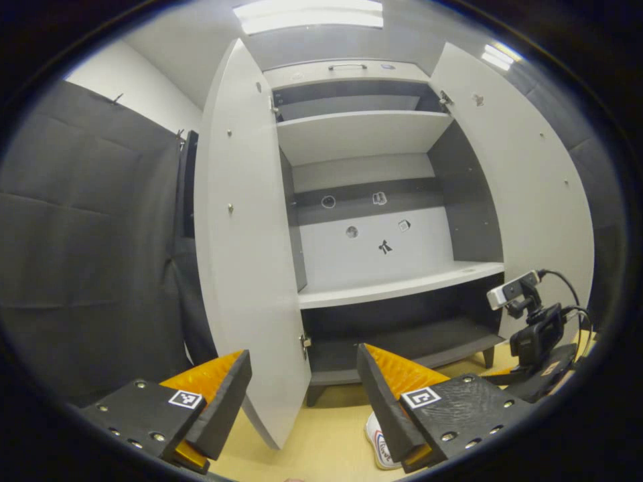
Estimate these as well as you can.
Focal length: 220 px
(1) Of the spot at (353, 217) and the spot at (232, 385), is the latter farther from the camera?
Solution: no
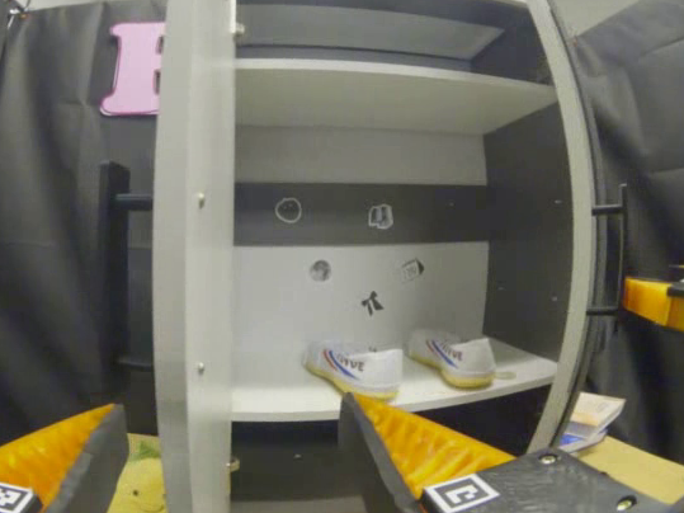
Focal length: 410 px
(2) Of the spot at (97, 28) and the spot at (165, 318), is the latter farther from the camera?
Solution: no
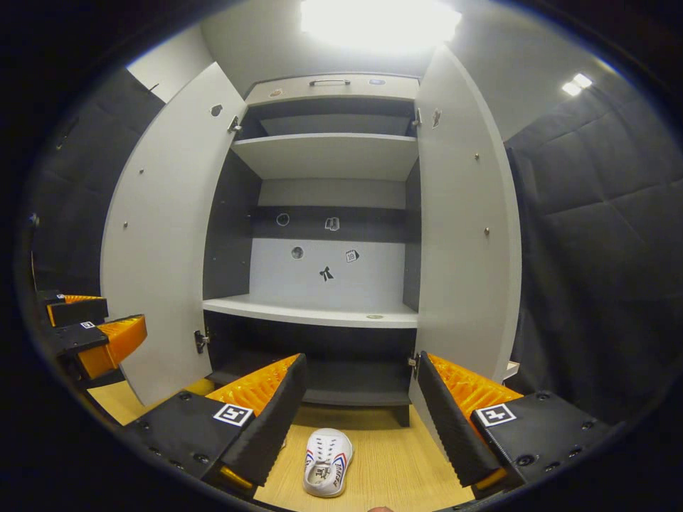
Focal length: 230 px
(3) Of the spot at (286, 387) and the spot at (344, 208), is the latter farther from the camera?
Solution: yes
